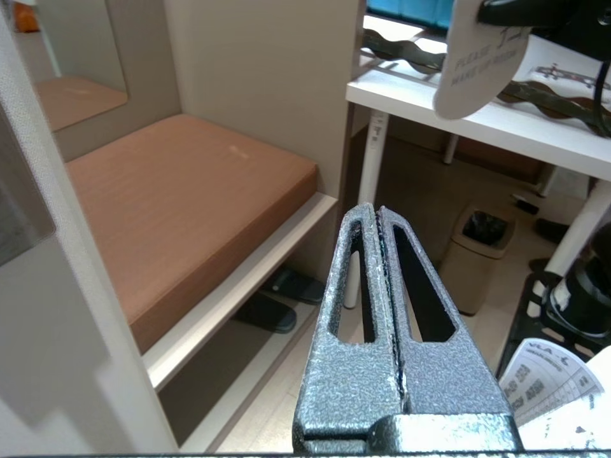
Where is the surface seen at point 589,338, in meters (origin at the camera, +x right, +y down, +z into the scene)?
(0.382, 0.148, 0.533)

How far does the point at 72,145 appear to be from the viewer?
942 mm

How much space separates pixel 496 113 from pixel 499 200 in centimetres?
115.9

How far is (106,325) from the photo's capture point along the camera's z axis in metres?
0.382

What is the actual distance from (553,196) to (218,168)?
5.291 feet

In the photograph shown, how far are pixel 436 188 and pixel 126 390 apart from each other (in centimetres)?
161.0

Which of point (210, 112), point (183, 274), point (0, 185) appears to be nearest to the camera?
point (0, 185)

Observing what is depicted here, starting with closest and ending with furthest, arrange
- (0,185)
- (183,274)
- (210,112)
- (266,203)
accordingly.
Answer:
(0,185) < (183,274) < (266,203) < (210,112)

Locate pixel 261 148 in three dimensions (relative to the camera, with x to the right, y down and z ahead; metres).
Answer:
(-0.108, -0.197, 1.036)

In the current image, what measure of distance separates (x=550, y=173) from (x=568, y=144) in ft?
4.288

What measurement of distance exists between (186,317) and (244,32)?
0.618 m

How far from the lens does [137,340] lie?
65.7 centimetres

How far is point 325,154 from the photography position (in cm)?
99.6

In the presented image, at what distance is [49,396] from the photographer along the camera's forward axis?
353 millimetres

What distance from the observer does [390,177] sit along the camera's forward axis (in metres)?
1.842

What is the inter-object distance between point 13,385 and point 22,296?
0.237 ft

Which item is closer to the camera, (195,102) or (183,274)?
(183,274)

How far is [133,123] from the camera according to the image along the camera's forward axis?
1060mm

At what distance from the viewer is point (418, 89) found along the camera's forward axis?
85.7 cm

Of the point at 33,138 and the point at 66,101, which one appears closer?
the point at 33,138

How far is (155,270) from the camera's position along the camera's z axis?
0.704 meters

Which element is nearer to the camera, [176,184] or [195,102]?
[176,184]

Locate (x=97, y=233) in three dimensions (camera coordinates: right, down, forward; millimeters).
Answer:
(-366, 9, 762)
